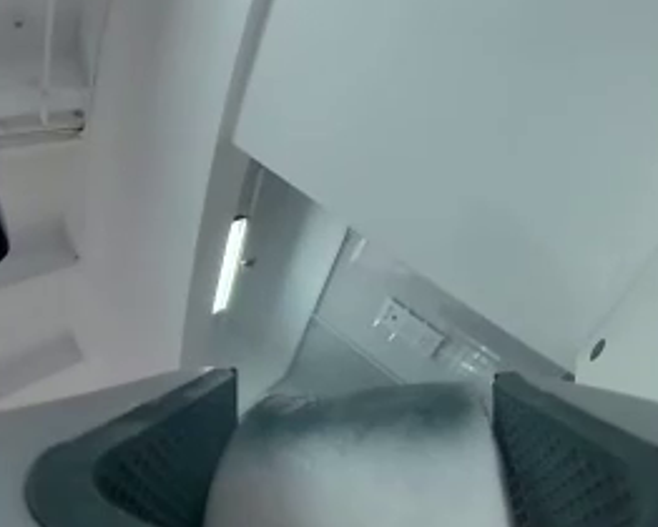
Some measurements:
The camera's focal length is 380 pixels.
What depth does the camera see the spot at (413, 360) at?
about 429.4 cm

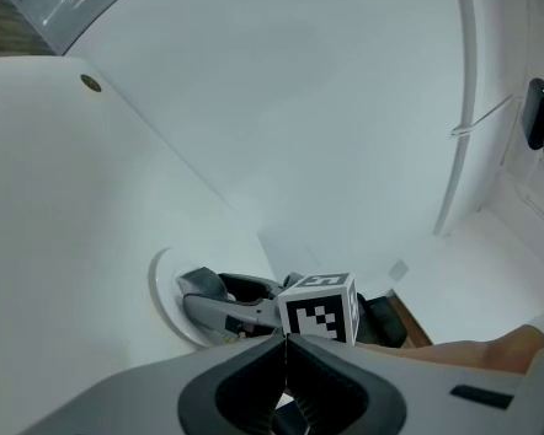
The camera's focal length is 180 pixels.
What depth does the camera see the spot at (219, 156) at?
about 57.7 cm

